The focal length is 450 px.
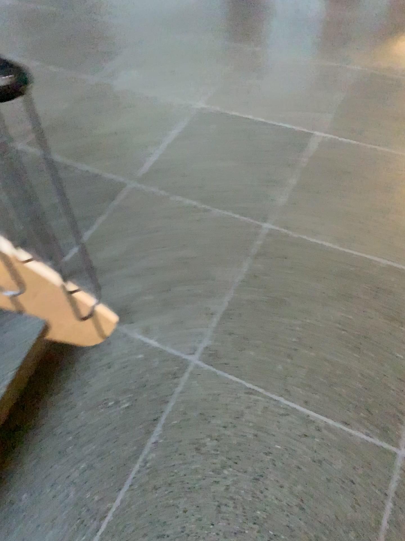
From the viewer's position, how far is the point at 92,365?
1.52m

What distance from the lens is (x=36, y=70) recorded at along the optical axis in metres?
2.81

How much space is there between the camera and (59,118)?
8.06 ft

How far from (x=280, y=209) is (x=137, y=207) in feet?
2.07

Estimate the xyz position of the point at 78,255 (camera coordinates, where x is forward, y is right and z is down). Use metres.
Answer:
(1.84, -0.50, -0.04)

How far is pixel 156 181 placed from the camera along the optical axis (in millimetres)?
2102

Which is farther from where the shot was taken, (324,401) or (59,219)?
(59,219)

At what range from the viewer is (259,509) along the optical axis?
123 centimetres

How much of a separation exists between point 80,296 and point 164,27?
2.23 metres

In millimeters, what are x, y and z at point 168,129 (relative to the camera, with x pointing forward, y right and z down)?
(2361, -172, -710)

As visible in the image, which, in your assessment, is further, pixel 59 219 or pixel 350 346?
pixel 59 219

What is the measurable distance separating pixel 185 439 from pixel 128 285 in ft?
2.05

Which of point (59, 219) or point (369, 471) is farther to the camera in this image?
point (59, 219)

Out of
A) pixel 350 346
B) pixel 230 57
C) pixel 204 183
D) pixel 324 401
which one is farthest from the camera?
pixel 230 57

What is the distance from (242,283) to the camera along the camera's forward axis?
1.72 meters

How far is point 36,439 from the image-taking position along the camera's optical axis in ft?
4.51

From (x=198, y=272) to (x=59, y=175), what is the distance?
0.88m

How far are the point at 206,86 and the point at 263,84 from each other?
0.33 metres

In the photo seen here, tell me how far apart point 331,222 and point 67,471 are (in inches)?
53.1

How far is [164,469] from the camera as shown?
4.29ft

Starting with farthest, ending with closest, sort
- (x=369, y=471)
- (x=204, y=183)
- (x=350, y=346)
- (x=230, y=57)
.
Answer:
(x=230, y=57), (x=204, y=183), (x=350, y=346), (x=369, y=471)

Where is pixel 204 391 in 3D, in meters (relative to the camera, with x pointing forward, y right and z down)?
(1.45, 0.01, 0.40)

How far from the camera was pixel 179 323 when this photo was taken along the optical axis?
161cm
